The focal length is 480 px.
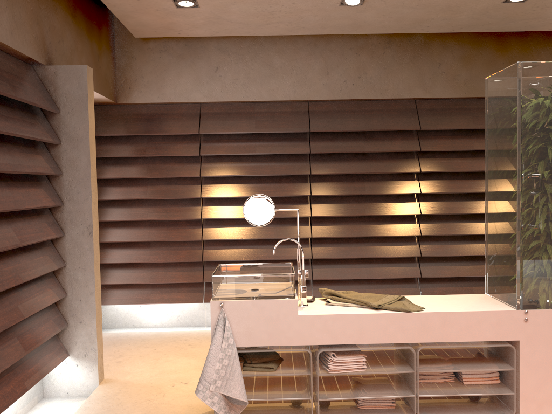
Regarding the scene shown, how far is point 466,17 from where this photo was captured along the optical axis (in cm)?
367

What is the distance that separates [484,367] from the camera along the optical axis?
7.81 ft

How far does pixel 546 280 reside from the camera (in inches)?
91.8

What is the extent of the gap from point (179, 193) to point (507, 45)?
127 inches

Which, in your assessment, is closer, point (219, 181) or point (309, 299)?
point (309, 299)

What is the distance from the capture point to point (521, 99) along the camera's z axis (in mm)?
2293

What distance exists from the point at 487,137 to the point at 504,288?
82cm

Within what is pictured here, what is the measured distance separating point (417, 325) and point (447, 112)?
259 cm

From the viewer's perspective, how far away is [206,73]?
428cm

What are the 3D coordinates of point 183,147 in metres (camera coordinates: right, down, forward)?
(-0.82, -0.53, 4.26)

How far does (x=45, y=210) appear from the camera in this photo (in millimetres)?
2907

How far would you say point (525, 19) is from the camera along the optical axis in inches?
148

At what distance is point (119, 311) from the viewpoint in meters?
4.47

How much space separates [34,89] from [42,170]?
1.54 feet

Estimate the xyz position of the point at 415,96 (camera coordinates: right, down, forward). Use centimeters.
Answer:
(126, -100, 430)

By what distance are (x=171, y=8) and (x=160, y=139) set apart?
1262 millimetres

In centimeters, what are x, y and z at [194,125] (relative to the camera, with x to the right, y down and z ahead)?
(-73, -73, 426)

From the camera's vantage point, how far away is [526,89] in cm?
229

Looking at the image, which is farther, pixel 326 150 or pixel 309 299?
pixel 326 150

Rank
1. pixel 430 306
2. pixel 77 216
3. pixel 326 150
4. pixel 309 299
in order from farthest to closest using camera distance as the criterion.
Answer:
pixel 326 150 > pixel 77 216 > pixel 309 299 > pixel 430 306

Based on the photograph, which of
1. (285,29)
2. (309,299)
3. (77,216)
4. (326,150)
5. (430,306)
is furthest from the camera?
(326,150)

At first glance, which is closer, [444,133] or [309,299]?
[309,299]

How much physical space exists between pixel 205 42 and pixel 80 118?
5.60 feet
